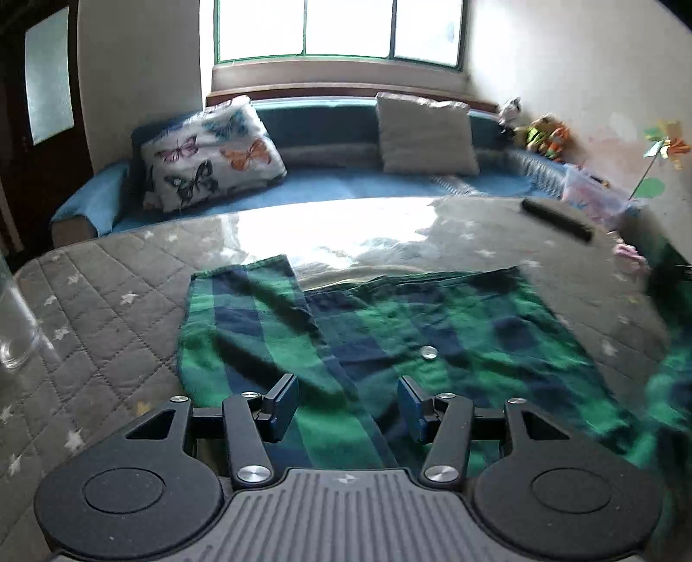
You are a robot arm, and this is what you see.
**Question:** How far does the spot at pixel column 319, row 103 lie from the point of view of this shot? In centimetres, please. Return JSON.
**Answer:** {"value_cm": 151}

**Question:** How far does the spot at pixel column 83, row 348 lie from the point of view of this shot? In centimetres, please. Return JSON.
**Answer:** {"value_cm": 25}

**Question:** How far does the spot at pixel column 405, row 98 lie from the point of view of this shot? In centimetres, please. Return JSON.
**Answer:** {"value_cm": 153}

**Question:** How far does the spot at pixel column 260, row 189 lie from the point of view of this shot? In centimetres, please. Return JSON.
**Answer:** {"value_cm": 138}

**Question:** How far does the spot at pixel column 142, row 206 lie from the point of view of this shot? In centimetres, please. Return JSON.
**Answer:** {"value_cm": 125}

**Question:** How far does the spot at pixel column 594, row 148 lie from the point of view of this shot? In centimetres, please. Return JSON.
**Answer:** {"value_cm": 128}

